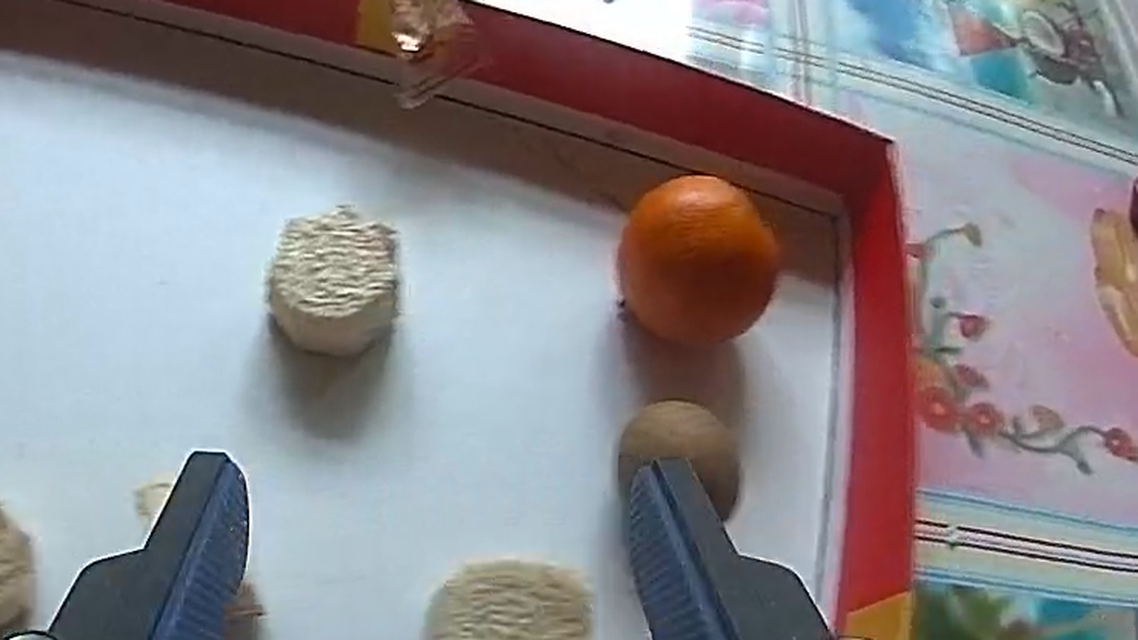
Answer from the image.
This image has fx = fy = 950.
In the image, which direction should the brown round fruit at pixel <672, 428> be nudged to increase its distance from the beige cut chunk at pixel <339, 274>, left or right? Answer in JSON.
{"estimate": "right"}
If I stand where the camera is, which way do I move my hand to go from the brown round fruit at pixel <672, 428> to the beige cut chunk at pixel <339, 274>, left or right? Answer in JSON.
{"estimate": "left"}
